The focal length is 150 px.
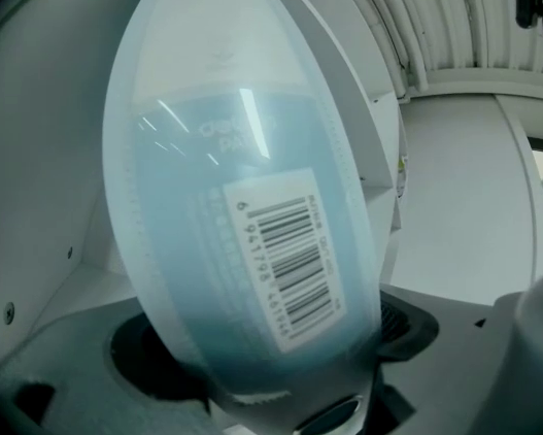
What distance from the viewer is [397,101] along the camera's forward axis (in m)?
0.30

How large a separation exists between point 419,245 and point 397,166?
0.71m

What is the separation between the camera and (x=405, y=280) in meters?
0.63

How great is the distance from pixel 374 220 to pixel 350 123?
0.18 m

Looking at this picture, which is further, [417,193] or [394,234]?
[417,193]

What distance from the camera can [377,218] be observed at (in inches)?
9.61

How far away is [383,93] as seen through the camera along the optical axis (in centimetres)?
29.6

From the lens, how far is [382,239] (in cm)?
22.7

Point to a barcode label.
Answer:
(291, 256)

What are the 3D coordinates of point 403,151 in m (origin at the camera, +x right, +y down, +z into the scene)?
(0.502, -0.254, 0.445)

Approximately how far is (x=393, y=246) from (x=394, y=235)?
38 millimetres

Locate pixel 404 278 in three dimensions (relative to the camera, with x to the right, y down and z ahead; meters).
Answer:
(0.707, 0.344, 0.641)

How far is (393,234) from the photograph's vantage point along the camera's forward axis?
1.399ft

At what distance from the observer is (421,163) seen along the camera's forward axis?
2.289ft

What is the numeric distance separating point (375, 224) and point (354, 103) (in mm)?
206

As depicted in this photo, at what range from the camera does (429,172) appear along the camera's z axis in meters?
0.66

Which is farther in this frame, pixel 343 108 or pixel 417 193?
pixel 417 193
